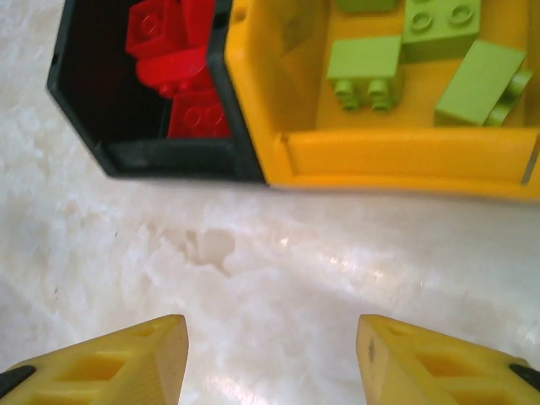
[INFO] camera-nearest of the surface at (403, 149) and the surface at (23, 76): The surface at (403, 149)
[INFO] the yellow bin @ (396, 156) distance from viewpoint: 13.2 cm
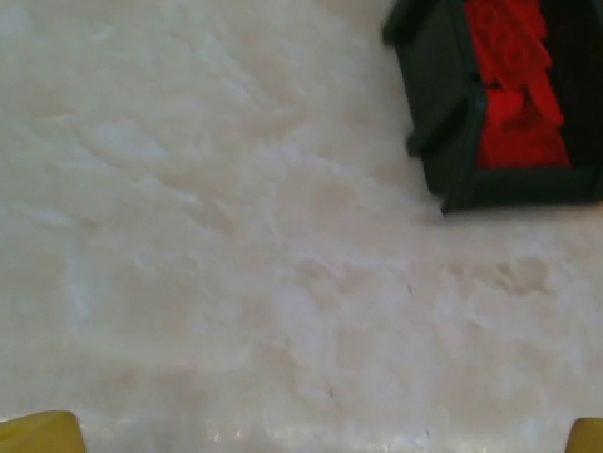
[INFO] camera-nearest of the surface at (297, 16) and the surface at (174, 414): The surface at (174, 414)
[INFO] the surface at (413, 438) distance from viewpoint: 26.2 cm
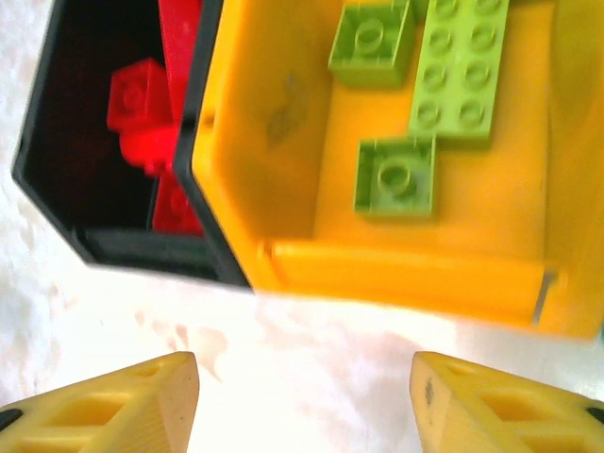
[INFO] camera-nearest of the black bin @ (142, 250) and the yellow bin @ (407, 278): The yellow bin
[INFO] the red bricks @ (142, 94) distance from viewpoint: 20.5 cm
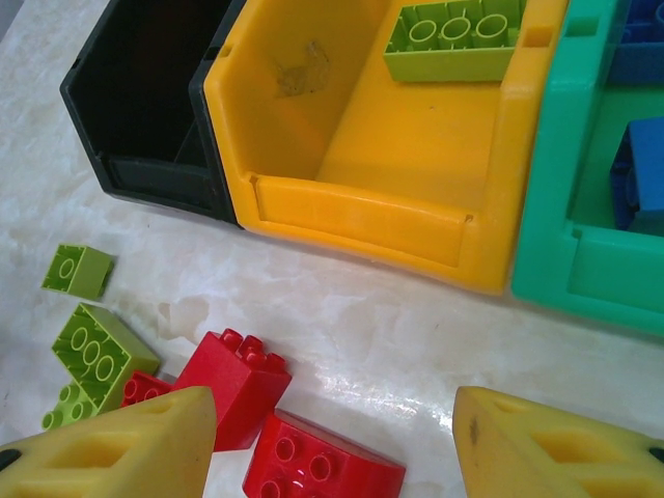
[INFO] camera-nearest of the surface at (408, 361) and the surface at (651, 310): The surface at (651, 310)
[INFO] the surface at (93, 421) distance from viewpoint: 7.2 cm
